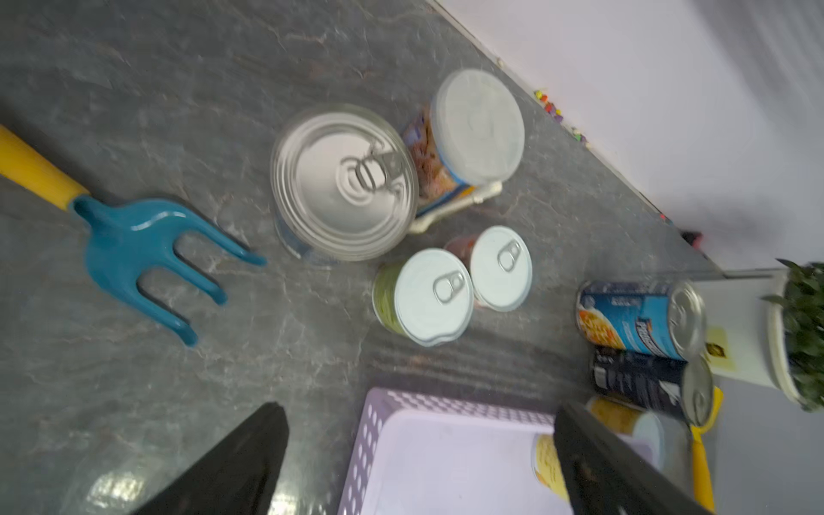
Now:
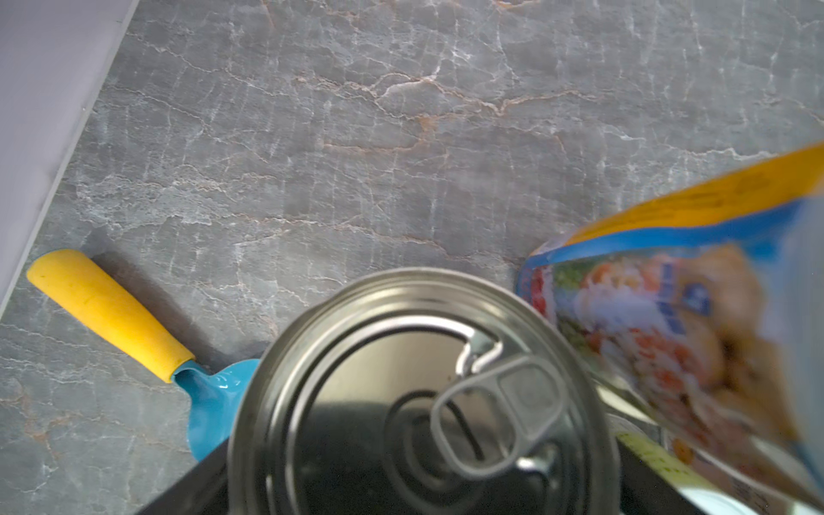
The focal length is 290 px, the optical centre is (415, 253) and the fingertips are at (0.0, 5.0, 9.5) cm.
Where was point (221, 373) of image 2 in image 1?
[123, 208]
